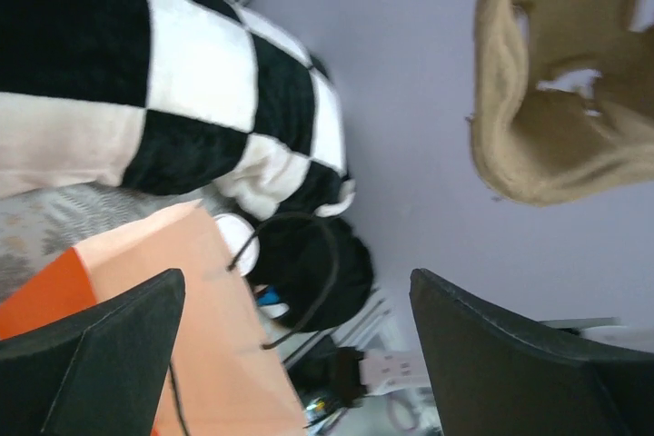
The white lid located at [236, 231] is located 39.3 centimetres from the end effector's fingertips.
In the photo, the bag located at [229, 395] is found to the left of the gripper.
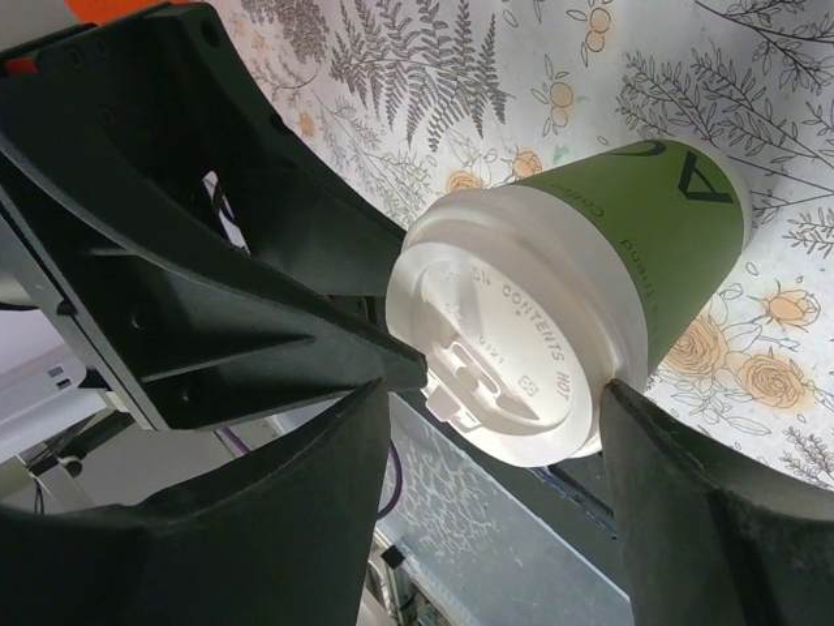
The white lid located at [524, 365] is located 1.1 centimetres from the end effector's fingertips.
